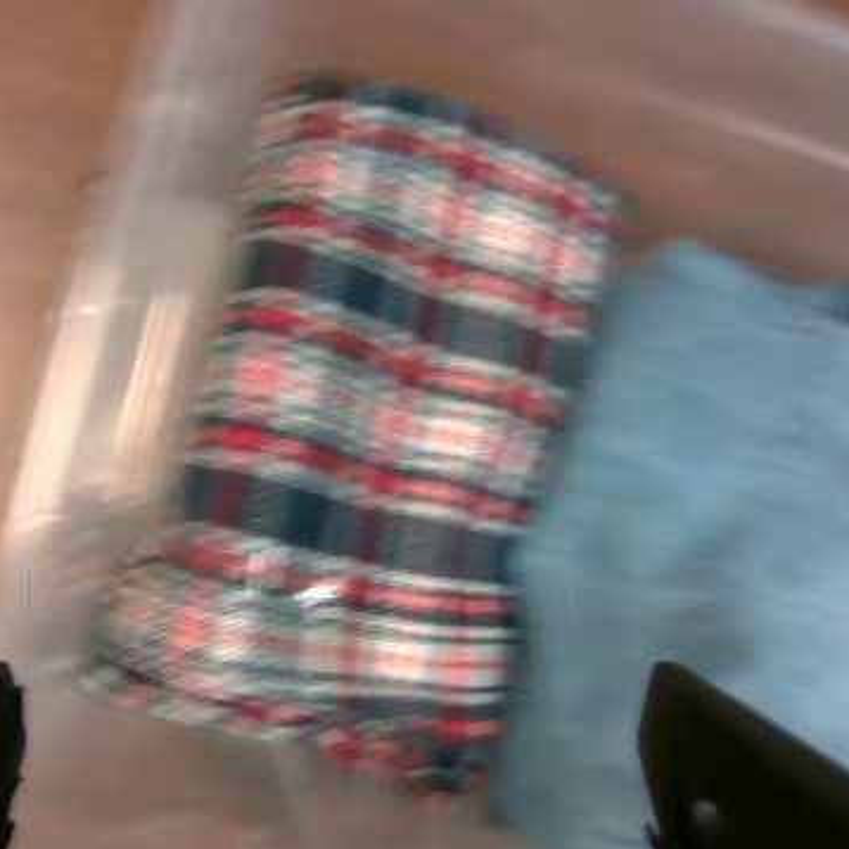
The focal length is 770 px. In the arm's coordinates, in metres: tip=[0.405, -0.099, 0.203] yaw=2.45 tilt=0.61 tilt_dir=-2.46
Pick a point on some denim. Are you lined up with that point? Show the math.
Denim: at (741, 553)
Going straight down, the gripper lands at: (271, 604)
Error right in the picture ~ 0.166 m
Error up in the picture ~ 0.016 m
Picture right, in the arm's axes = (cos(yaw), sin(yaw)) = (cos(2.45), sin(2.45)) = (-0.770, 0.638)
Picture up, in the arm's axes = (-sin(yaw), cos(yaw)) = (-0.638, -0.770)
Move = error right * picture right + error up * picture up = 0.166 * (-0.770, 0.638) + 0.016 * (-0.638, -0.770) = (-0.138, 0.094) m
Target = tip + move = (0.405, -0.099) + (-0.138, 0.094) = (0.267, -0.005) m
Distance to move = sqrt((-0.138)**2 + 0.094**2) = 0.167 m
Lined up (within 0.02 m)? 0.167 >= 0.02, so no
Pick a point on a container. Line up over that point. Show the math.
Container: at (814, 145)
Going straight down, the gripper lands at: (271, 604)
Error right in the picture ~ 0.261 m
Error up in the picture ~ 0.210 m
Picture right, in the arm's axes = (cos(yaw), sin(yaw)) = (cos(2.45), sin(2.45)) = (-0.770, 0.638)
Picture up, in the arm's axes = (-sin(yaw), cos(yaw)) = (-0.638, -0.770)
Move = error right * picture right + error up * picture up = 0.261 * (-0.770, 0.638) + 0.210 * (-0.638, -0.770) = (-0.335, 0.005) m
Target = tip + move = (0.405, -0.099) + (-0.335, 0.005) = (0.070, -0.094) m
Distance to move = sqrt((-0.335)**2 + 0.005**2) = 0.335 m
Lined up to begin with (within 0.02 m)? 0.335 >= 0.02, so no
